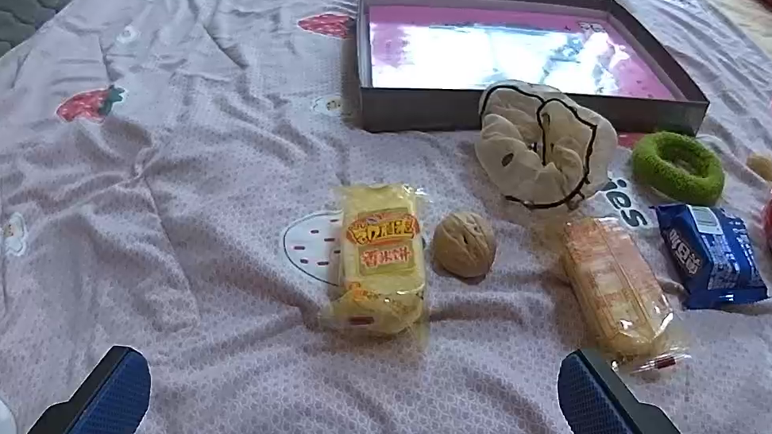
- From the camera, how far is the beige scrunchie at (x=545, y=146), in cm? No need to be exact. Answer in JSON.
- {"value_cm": 29}
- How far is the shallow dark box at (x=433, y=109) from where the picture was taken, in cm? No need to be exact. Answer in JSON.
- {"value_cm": 35}
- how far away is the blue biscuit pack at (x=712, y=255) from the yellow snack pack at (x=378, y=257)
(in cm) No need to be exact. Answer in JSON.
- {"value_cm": 18}
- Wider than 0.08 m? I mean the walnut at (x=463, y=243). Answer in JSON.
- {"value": false}
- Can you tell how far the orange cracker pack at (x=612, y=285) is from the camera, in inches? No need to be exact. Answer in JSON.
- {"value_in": 8}
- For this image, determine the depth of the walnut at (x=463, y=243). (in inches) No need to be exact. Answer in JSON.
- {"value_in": 10}
